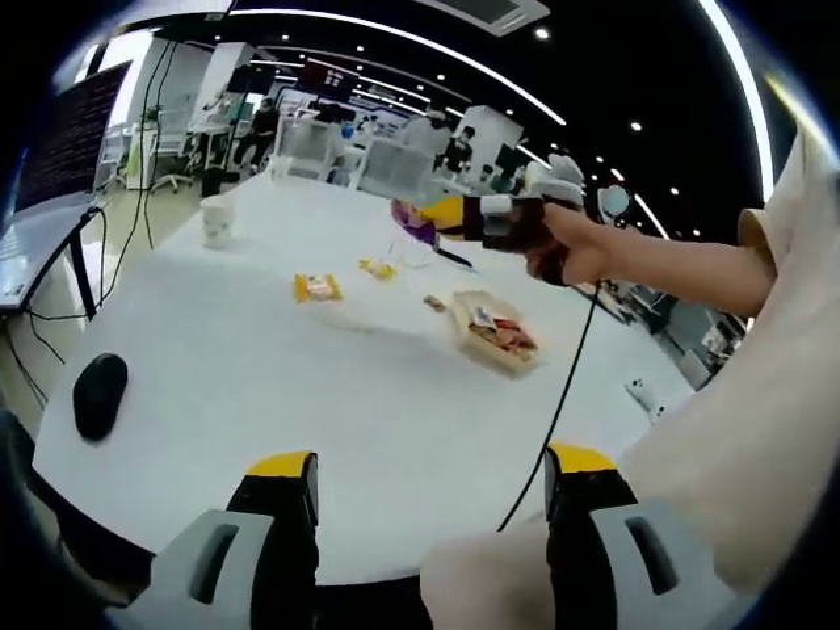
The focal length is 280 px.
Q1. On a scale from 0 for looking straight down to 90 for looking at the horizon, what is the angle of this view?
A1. approximately 59°

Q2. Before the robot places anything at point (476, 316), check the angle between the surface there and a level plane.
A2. approximately 3°

